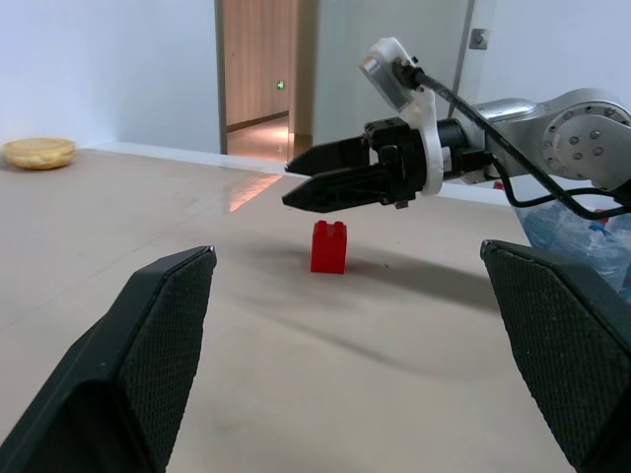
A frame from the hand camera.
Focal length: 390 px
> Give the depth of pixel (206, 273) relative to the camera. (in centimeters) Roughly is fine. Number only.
10
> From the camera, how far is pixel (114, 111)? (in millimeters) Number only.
832
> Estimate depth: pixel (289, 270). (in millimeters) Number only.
359
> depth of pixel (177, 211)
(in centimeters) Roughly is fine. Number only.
49
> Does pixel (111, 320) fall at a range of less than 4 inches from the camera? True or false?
true
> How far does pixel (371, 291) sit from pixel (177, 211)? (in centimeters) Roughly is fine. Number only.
29
